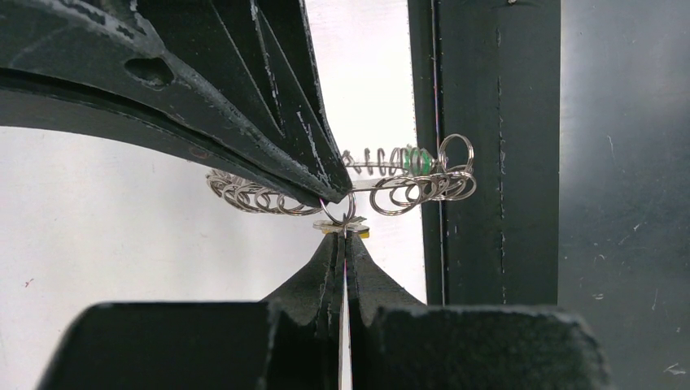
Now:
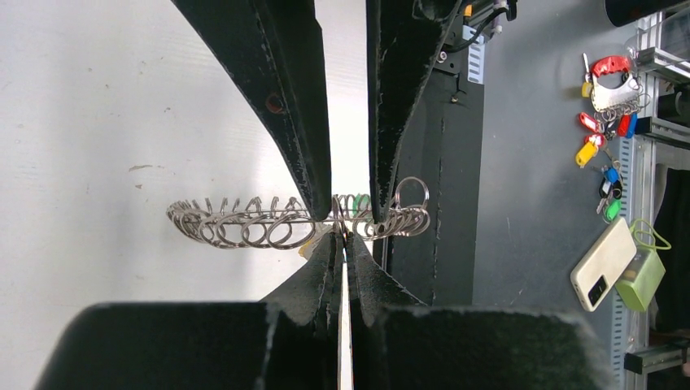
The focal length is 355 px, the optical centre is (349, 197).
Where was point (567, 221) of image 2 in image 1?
out of view
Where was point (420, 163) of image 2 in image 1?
[470, 90]
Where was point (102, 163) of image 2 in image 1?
hidden
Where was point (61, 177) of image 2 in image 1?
[134, 162]
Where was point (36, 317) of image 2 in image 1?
[142, 269]
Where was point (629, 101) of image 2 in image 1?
out of view
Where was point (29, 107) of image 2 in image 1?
hidden
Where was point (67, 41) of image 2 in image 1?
hidden
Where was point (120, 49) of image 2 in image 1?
hidden
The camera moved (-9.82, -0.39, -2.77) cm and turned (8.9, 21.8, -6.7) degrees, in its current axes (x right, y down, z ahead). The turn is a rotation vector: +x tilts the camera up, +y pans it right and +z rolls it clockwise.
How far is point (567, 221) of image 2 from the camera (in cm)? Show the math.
Same point in image 1: out of view, so can't triangulate
Depth by eye ≈ 55.1 cm
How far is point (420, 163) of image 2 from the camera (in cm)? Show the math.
Same point in image 1: (470, 90)
Lens distortion: small
Corrected for the turn = (470, 90) rotated by (-8.9, -21.8, 6.7) degrees = (337, 158)
Shift in x = 337 - 420 = -83 px
Pixels from centre = 337 - 349 = -12 px
Depth = (focal length · move right - pixels from centre · move ahead) / shift = (355 · (-9.82) - (-12) · (-2.77)) / (-83) = (-3486.1 - 33.24) / (-83) = -3519.34 / (-83) = 42.4 cm
